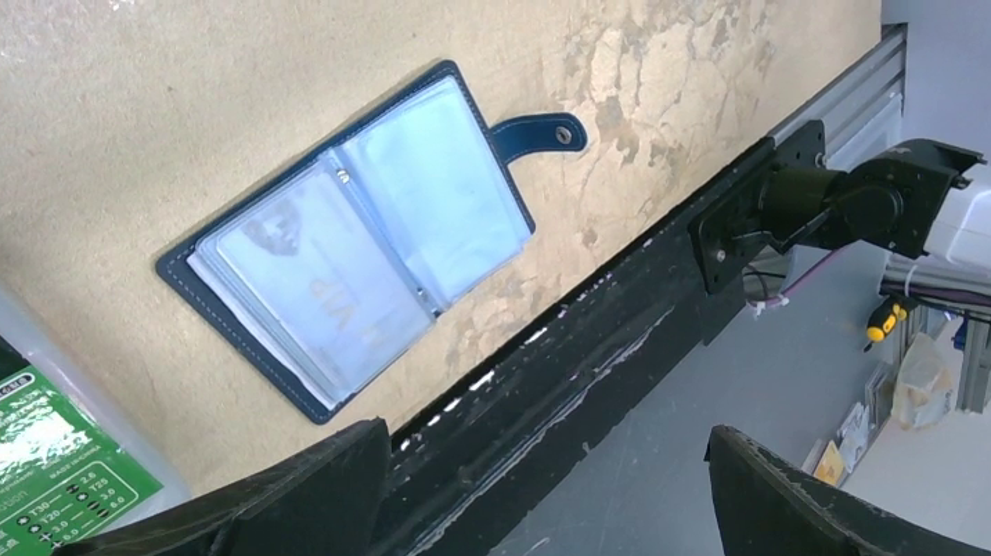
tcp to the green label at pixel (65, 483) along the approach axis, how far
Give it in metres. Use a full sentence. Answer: The forward offset of the green label at pixel (65, 483) from the gripper's fingertips along the tool axis is 0.010 m.
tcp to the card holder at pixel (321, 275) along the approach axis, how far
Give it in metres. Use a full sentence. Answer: The forward offset of the card holder at pixel (321, 275) from the gripper's fingertips along the tool axis is 0.114 m.
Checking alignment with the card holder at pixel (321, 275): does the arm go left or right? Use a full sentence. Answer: The side of the gripper that the card holder at pixel (321, 275) is on is the left.
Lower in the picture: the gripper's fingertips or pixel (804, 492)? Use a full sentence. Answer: In the picture, pixel (804, 492) appears lower than the gripper's fingertips.
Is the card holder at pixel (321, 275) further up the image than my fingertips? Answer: Yes.
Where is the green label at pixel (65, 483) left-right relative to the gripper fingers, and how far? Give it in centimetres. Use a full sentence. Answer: The left/right gap between the gripper fingers and the green label at pixel (65, 483) measures 15.6 cm left.
